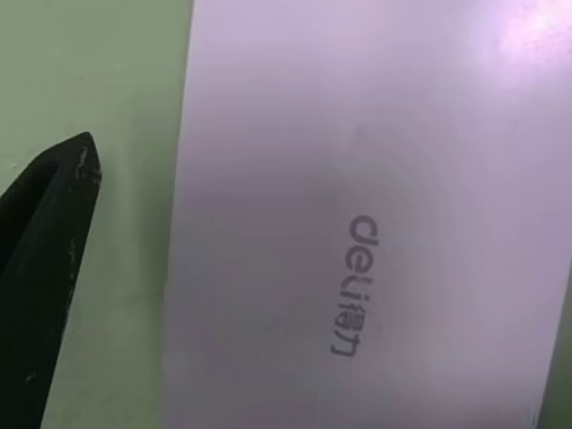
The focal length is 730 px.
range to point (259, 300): 11.0 centimeters.
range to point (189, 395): 11.9 centimeters.
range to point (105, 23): 13.8 centimeters.
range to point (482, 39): 9.7 centimeters.
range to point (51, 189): 10.5 centimeters.
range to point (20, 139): 14.8 centimeters.
